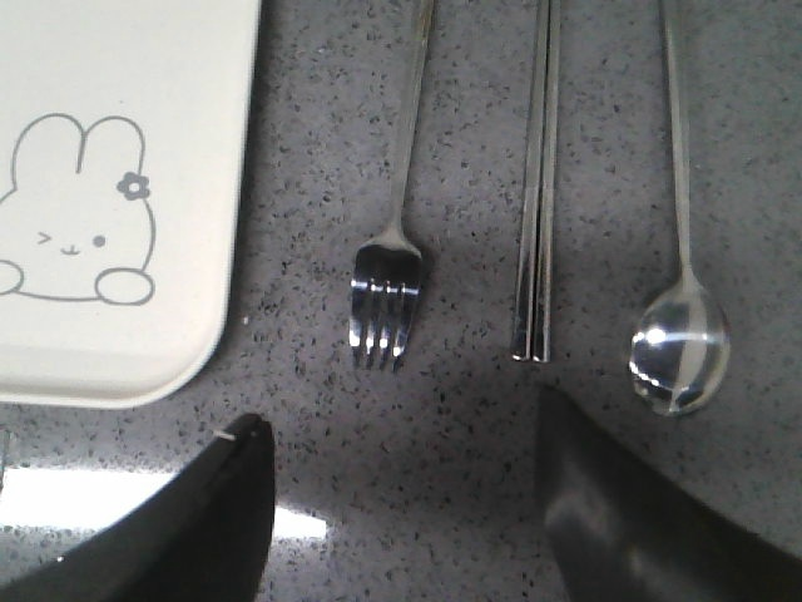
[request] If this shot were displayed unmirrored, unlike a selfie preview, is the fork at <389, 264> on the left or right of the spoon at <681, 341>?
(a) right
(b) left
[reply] b
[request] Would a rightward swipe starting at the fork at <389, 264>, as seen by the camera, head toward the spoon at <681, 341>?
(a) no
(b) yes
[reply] b
